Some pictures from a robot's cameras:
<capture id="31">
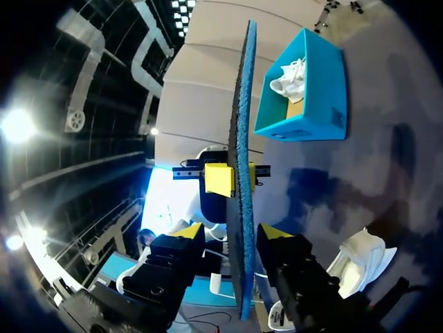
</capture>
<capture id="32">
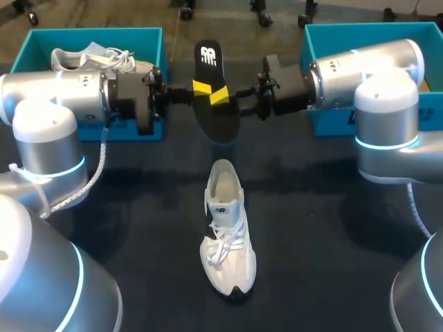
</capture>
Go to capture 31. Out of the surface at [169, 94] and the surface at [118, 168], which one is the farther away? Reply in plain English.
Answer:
The surface at [118, 168] is the farther one.
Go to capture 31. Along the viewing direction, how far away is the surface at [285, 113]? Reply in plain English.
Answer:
Close to 0.60 meters.
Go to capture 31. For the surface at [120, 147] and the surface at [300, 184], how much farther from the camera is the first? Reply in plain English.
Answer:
About 3.22 meters further away.
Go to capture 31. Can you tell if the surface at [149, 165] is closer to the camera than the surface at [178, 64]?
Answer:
No
